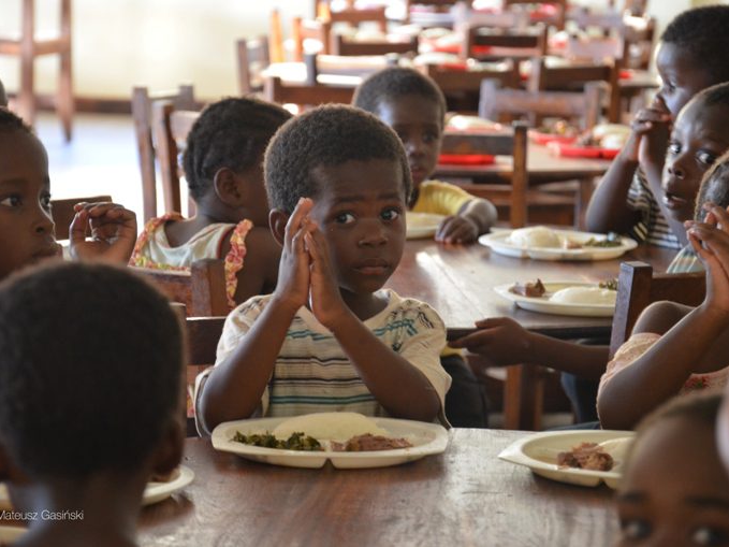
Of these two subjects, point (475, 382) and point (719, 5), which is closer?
point (475, 382)

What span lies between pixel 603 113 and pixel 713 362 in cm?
516

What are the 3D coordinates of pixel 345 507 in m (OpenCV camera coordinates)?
(-0.02, 0.26, 1.50)

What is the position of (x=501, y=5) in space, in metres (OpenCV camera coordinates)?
(1.08, -2.10, 10.65)

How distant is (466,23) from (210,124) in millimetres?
6205

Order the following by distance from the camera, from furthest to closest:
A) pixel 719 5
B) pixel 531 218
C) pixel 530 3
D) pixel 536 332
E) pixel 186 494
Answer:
pixel 530 3 → pixel 531 218 → pixel 719 5 → pixel 536 332 → pixel 186 494

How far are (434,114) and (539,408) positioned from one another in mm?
886

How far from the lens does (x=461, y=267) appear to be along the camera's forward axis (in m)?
3.08

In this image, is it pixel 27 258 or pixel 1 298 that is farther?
pixel 27 258

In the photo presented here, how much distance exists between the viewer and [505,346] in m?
2.44

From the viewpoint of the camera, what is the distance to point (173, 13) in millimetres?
12071

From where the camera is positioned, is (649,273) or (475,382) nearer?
(649,273)

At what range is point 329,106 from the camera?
2.22 m

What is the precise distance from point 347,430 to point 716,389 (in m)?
0.58

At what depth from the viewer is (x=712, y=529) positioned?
3.27ft

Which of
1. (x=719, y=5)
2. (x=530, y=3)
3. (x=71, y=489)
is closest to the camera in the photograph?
(x=71, y=489)

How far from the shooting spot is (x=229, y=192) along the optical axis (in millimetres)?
2948

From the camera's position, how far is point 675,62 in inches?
132

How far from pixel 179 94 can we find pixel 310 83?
637mm

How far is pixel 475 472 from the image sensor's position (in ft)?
5.34

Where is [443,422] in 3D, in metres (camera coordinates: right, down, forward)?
(0.12, 0.22, 2.01)

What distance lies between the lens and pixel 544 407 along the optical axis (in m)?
4.31

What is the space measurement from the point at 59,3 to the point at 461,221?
27.5ft
